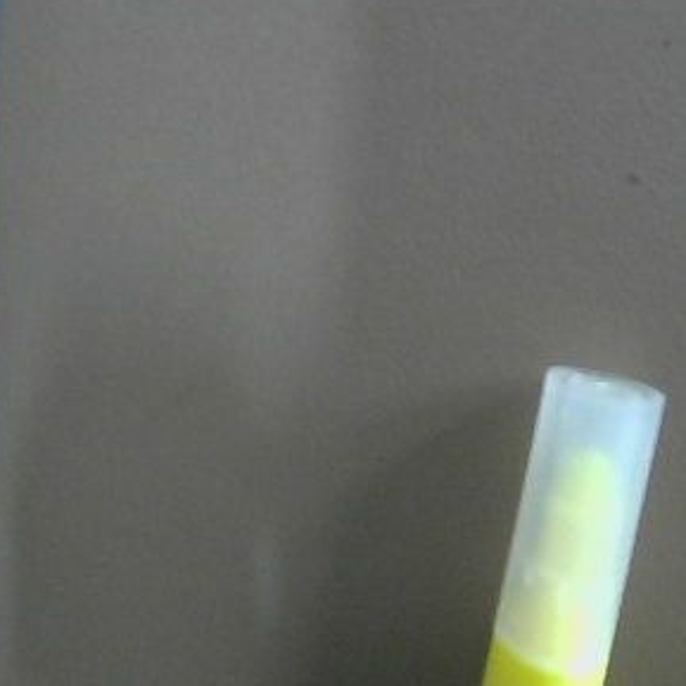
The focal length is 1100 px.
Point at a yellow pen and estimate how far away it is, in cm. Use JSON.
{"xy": [599, 421], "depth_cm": 14.5}
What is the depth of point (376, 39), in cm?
15.1
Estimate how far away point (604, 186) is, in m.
0.151
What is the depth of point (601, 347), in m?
0.152
